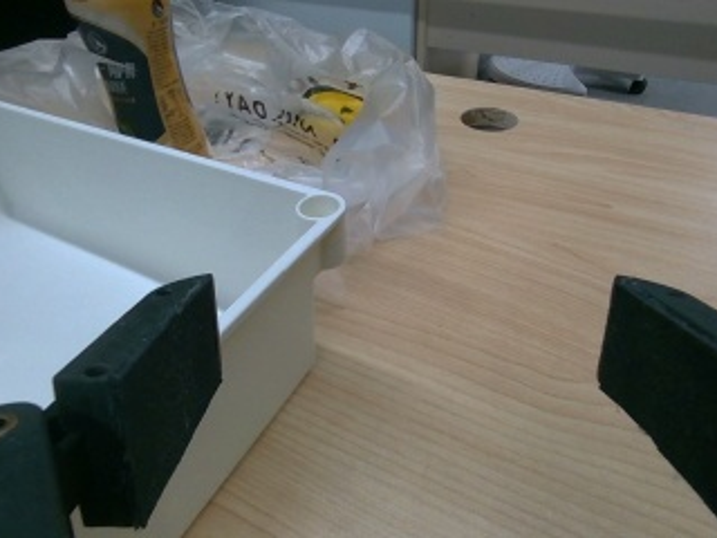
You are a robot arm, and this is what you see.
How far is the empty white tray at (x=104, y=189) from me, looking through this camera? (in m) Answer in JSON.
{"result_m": 0.262}
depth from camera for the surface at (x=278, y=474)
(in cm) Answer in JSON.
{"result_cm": 19.1}
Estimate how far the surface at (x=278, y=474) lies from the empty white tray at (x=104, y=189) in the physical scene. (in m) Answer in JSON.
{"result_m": 0.177}
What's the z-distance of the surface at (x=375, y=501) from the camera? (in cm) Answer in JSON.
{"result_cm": 18.2}
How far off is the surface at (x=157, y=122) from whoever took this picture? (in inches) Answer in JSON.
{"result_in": 13.0}
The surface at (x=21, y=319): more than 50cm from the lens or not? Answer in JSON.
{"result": false}
